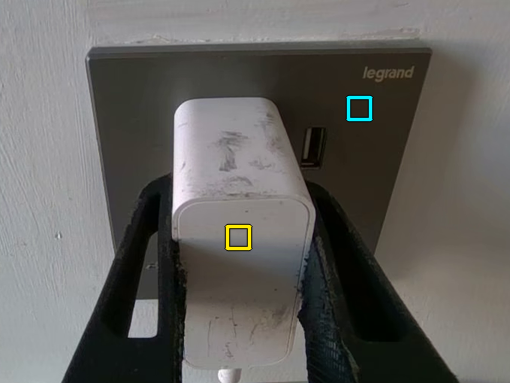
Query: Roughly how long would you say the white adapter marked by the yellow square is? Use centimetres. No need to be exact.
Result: 7 cm.
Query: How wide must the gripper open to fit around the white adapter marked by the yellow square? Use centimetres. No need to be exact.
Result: 3 cm.
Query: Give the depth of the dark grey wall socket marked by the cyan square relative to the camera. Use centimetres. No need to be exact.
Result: 14 cm.
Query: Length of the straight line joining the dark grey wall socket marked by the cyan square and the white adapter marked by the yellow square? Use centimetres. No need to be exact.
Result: 6 cm.
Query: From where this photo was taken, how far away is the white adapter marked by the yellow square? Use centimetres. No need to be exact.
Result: 10 cm.
